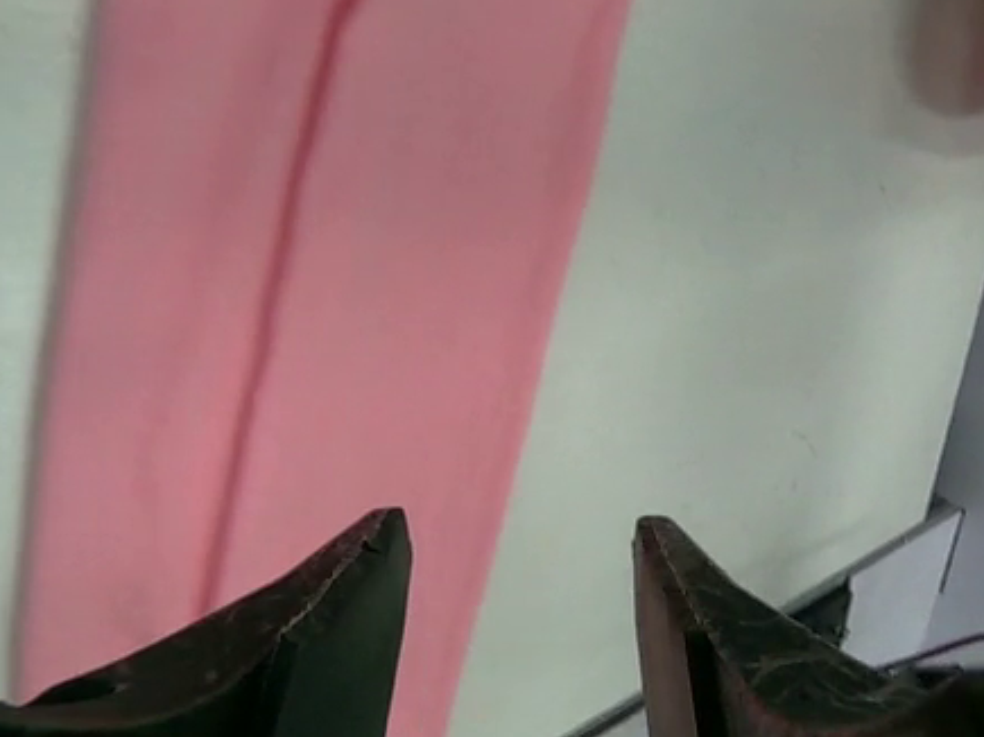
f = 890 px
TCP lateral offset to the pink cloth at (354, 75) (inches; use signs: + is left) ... 2
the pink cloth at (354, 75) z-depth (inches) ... 11
